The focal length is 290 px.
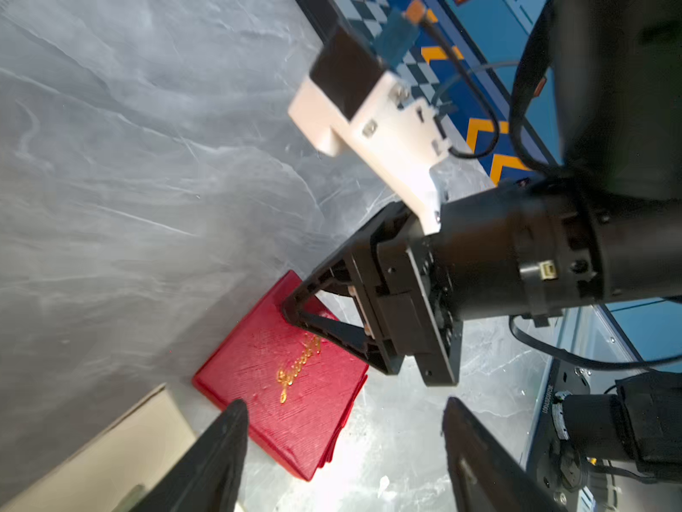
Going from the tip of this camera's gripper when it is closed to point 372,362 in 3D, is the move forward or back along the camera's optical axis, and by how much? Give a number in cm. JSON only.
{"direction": "forward", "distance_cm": 5.3}

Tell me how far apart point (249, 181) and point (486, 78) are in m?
0.501

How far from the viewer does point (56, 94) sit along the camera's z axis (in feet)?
0.657

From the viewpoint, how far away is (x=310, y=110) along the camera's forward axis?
13.0 centimetres

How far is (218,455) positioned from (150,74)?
0.936 feet

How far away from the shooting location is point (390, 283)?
0.119 meters

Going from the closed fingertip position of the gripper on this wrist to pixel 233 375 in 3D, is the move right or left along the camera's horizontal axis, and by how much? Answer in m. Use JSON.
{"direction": "left", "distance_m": 0.063}

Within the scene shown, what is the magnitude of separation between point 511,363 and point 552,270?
30.3 centimetres

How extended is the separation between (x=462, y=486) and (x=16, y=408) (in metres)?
0.203

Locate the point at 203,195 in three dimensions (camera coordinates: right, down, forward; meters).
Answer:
(-0.109, -0.045, 0.229)

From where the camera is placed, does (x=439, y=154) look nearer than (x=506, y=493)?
No

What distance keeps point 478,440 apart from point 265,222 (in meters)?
0.213

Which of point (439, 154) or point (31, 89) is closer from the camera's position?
point (439, 154)

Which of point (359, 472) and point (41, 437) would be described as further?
point (359, 472)

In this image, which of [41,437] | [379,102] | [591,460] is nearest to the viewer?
[379,102]

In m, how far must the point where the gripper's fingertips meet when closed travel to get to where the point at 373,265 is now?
0.055

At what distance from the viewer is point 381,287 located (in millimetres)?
127

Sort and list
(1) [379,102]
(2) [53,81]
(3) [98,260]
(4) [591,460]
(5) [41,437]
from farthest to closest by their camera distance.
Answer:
(4) [591,460] > (2) [53,81] > (3) [98,260] > (5) [41,437] > (1) [379,102]

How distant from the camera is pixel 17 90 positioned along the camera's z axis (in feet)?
0.623

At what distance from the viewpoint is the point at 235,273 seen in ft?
0.722

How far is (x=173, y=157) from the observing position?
0.227 meters

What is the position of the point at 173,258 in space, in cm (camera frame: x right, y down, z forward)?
(-11.6, 0.1, 20.2)

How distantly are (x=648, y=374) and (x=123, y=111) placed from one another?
53.4 cm

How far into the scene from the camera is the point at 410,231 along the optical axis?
118 mm

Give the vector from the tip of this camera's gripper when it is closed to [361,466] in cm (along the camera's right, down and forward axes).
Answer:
(1.3, 9.9, 12.3)

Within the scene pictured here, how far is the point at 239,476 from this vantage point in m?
0.088

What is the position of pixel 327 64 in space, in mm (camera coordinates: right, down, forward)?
(-5, -77, 121)
